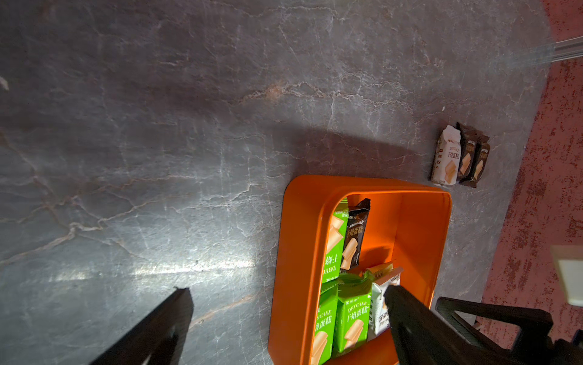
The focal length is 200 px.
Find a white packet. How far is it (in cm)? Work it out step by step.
Location: (379, 325)
Opposite edges: (372, 339), (389, 271)
Size in pixels = √((389 - 372)² + (339 - 271)²) = 70 px
True size ≈ 7.9 cm
Depth = focal length × true size / size in pixels = 200 × 7.9 / 70 = 22.6 cm
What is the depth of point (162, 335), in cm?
7.4
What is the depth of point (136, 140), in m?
0.126
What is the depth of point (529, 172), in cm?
54.4
